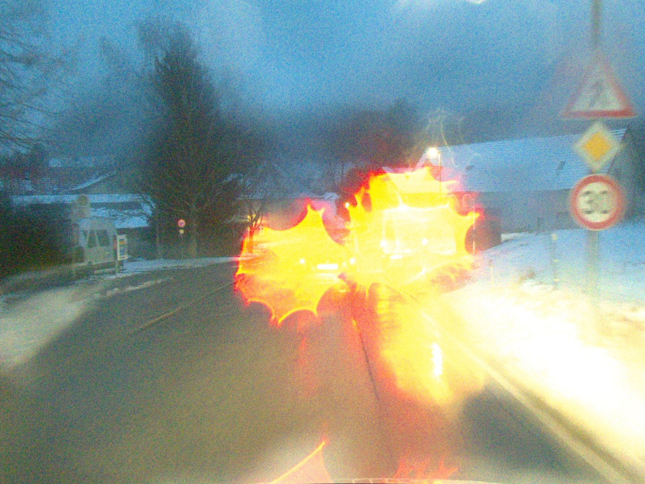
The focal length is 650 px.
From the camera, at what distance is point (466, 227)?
38199 mm

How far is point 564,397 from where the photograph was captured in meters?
5.90

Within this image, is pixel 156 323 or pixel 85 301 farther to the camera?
pixel 85 301

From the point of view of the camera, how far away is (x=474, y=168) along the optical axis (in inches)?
2657

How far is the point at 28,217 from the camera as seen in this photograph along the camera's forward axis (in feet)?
77.8

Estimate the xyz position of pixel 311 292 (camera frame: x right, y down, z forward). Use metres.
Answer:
(-0.27, 1.20, 16.33)

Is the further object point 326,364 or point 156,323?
point 156,323

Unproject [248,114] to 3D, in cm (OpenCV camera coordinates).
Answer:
(-440, -724, 3909)

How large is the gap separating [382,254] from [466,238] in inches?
459

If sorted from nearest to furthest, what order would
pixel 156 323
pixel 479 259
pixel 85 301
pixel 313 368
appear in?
pixel 313 368 → pixel 156 323 → pixel 85 301 → pixel 479 259

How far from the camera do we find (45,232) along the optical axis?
24576 mm

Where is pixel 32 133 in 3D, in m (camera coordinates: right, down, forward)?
(-5.14, -1.84, 11.82)

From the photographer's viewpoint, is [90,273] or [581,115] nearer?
[581,115]

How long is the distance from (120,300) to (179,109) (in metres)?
19.5

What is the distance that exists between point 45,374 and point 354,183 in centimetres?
6287

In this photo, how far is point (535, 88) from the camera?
7081mm

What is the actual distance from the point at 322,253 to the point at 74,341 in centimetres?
644

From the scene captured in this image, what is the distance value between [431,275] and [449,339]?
1483cm

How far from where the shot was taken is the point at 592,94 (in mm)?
6945

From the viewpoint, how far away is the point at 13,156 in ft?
36.3

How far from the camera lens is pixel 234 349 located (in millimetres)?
9609

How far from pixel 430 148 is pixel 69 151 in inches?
2613

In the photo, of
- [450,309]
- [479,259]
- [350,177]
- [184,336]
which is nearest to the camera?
[184,336]
